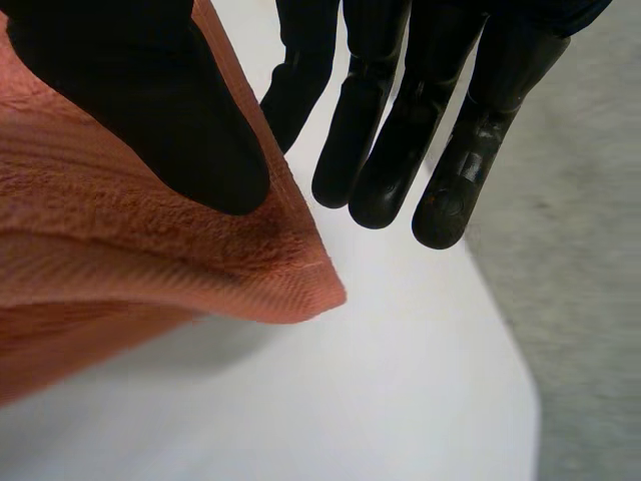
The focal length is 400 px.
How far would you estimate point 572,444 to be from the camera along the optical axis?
1.760ft

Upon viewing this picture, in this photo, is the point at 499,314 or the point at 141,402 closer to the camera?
the point at 141,402

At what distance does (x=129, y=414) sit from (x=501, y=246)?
0.486 meters

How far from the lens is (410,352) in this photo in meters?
0.362

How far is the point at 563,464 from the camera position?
549mm

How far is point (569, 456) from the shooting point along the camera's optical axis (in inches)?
21.39

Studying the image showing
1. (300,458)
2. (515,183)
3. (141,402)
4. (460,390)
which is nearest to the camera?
(141,402)

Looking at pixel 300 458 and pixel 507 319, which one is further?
pixel 507 319

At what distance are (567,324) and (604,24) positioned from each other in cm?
35.3

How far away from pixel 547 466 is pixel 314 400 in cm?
48.5

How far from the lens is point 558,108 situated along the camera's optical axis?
1.514 feet

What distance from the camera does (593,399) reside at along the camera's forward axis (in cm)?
50.9

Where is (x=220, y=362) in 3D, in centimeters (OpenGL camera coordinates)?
(-5.6, -7.3, -22.9)

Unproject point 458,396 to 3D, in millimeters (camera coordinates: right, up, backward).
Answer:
(142, -160, -396)

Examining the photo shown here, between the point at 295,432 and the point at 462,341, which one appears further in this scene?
the point at 462,341

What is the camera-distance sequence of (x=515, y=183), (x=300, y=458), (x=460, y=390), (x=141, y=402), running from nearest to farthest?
(x=141, y=402) < (x=300, y=458) < (x=460, y=390) < (x=515, y=183)

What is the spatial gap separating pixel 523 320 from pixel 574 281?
8.4 centimetres

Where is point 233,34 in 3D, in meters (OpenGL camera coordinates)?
(-0.072, 0.176, -0.341)

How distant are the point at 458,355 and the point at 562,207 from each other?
0.229 m

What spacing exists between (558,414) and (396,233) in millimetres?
371

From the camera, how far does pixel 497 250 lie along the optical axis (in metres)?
0.532

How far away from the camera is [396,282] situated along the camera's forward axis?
0.385 m

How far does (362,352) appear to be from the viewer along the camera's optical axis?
317mm
